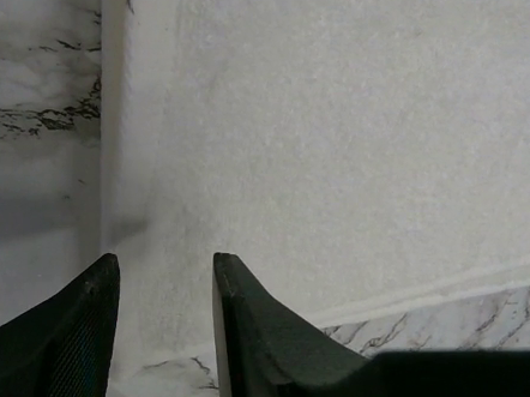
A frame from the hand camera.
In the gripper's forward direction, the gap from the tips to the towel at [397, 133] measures 6.3 centimetres.
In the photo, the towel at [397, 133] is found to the right of the gripper.
